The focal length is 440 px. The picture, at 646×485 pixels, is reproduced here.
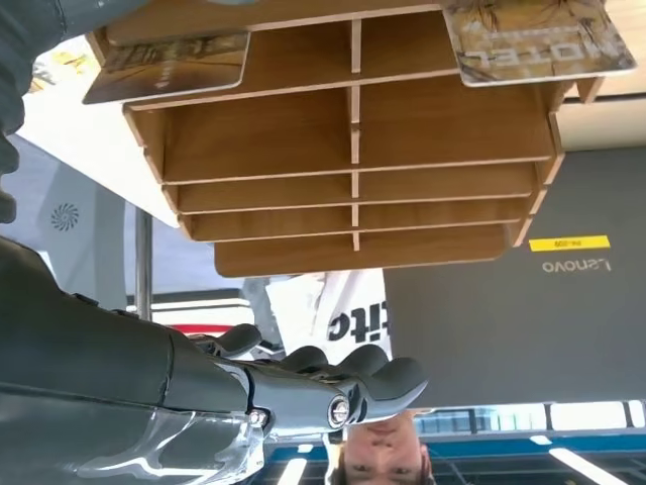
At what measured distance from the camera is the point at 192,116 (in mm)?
229

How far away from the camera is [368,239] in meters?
0.275

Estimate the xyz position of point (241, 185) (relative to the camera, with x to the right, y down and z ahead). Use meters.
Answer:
(-0.045, -0.031, 0.238)

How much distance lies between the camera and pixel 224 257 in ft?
0.910

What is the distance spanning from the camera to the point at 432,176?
0.776ft

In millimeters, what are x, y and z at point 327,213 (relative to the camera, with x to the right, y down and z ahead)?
(2, -17, 258)

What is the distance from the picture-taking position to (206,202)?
236 millimetres

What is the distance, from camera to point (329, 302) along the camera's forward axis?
3.287 feet

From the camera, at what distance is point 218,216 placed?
25.6 cm

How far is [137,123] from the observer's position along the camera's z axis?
0.631 ft

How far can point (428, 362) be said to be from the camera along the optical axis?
0.374 m
